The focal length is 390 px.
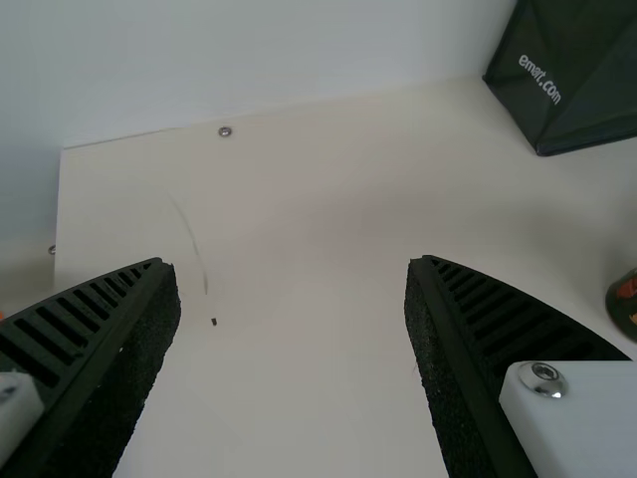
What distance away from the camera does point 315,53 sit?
0.388m

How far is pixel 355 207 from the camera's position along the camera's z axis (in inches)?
14.80

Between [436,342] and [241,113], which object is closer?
[436,342]

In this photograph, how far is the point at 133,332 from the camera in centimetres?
8.9

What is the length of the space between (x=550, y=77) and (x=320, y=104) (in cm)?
23.5

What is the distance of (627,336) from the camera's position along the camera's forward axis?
32.1cm

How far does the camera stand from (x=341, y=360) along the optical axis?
12.06 inches

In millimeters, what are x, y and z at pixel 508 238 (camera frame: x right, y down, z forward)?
(178, 5, 364)

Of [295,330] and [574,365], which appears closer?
[574,365]

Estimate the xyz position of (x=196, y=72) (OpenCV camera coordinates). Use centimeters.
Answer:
(-11.7, -15.5, 37.1)

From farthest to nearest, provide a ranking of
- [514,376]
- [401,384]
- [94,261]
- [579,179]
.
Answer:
1. [579,179]
2. [94,261]
3. [401,384]
4. [514,376]

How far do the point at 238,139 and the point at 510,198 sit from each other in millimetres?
285

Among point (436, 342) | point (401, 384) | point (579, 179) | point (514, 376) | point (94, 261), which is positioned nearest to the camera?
point (514, 376)

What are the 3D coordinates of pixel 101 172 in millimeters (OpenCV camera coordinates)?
(-219, -61, 388)

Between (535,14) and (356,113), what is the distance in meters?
0.197

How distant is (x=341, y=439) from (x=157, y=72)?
352mm

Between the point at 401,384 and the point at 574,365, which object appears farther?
the point at 401,384

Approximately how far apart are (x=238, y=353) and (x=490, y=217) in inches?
10.36

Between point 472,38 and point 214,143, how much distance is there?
0.304 meters

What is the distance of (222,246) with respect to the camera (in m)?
0.352

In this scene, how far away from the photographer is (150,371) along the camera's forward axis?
0.099 m

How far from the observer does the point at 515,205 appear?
0.382 m

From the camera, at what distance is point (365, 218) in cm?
37.0
